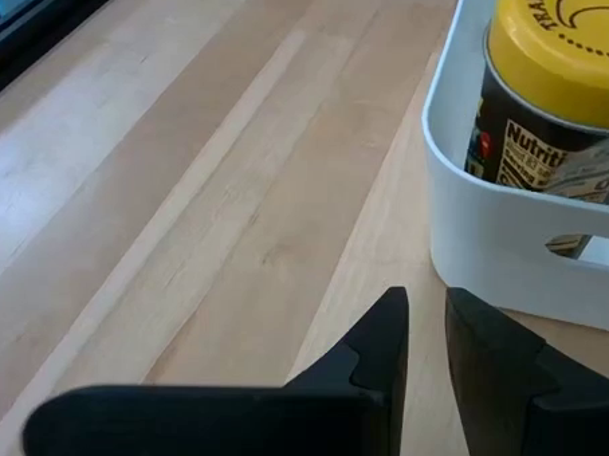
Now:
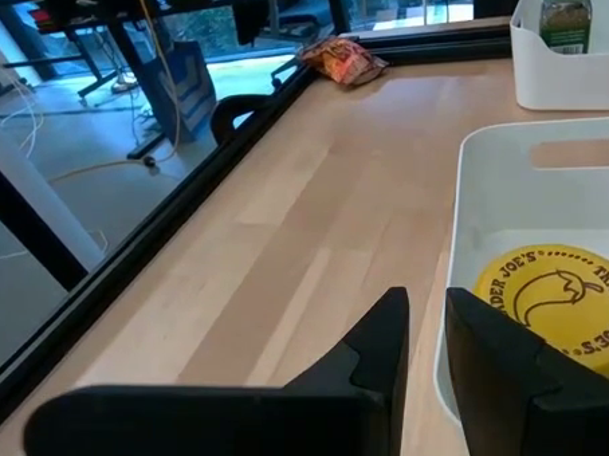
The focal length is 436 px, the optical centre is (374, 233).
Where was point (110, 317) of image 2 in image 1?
[32, 79]
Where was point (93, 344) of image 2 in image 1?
[11, 105]
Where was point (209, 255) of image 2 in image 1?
[157, 24]
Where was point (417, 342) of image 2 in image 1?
[395, 138]
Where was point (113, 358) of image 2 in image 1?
[36, 123]
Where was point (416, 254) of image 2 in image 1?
[405, 48]
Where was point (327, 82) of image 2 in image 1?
out of view
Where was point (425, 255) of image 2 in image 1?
[416, 51]
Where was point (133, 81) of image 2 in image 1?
out of view
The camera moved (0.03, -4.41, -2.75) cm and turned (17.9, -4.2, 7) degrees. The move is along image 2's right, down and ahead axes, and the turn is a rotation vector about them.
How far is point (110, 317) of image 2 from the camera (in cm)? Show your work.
Same point in image 1: (32, 79)
Lens distortion: small
Corrected for the turn = (32, 79) rotated by (-17.9, 4.2, -7) degrees = (87, 261)
Shift in y = 261 - 317 = -56 px
Pixels from centre = 261 - 233 = 28 px
Depth = (focal length * move down - pixels from centre * move ahead) / shift = (436 * (-4.41) - 28 * (-2.75)) / (-56) = (-1922.76 - (-77)) / (-56) = -1845.76 / (-56) = 33.0 cm
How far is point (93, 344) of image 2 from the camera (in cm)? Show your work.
Same point in image 1: (11, 105)
Lens distortion: small
Corrected for the turn = (11, 105) rotated by (-17.9, 4.2, -7) degrees = (66, 287)
Shift in y = 287 - 344 = -57 px
Pixels from centre = 287 - 233 = 54 px
Depth = (focal length * move down - pixels from centre * move ahead) / shift = (436 * (-4.41) - 54 * (-2.75)) / (-57) = (-1922.76 - (-148.5)) / (-57) = -1774.26 / (-57) = 31.1 cm
